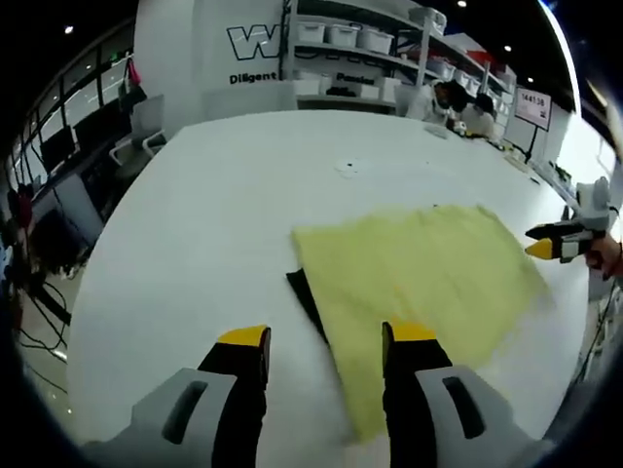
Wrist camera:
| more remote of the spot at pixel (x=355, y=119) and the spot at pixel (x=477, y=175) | the spot at pixel (x=355, y=119) |
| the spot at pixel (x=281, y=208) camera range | 27.0 centimeters |
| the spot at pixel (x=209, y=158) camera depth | 39.4 centimeters |
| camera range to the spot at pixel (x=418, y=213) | 27.8 centimeters |
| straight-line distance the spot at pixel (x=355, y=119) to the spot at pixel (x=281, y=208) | 64.3 centimeters |
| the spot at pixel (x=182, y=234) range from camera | 22.6 centimeters |
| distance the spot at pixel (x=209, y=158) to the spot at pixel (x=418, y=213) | 42.7 centimeters |
